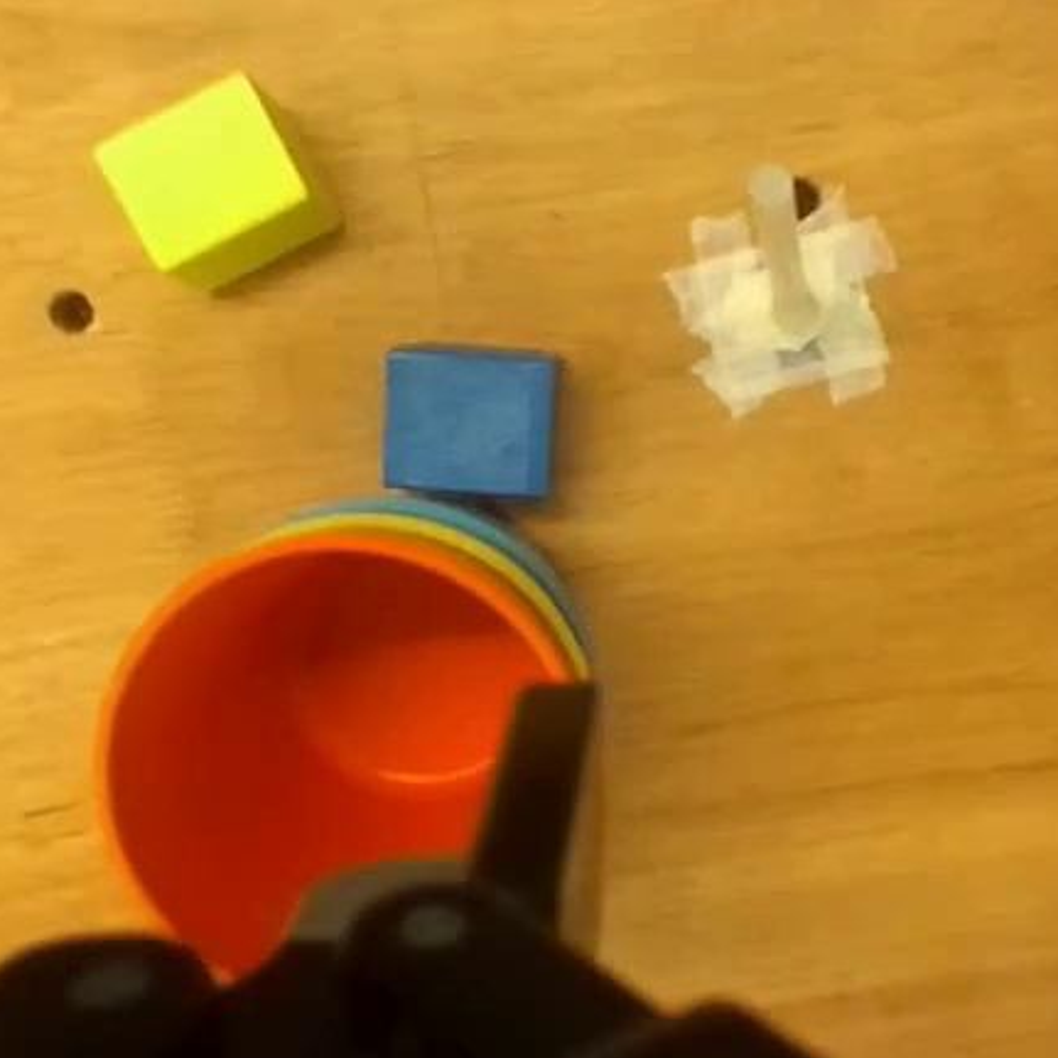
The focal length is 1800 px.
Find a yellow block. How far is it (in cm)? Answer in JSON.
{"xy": [224, 200], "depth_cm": 35.9}
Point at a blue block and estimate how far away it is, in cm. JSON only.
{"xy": [465, 396], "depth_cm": 36.6}
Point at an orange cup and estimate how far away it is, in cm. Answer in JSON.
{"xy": [322, 671], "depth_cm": 38.1}
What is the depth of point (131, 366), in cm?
39.2
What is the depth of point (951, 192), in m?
0.394
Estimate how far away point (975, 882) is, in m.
0.416
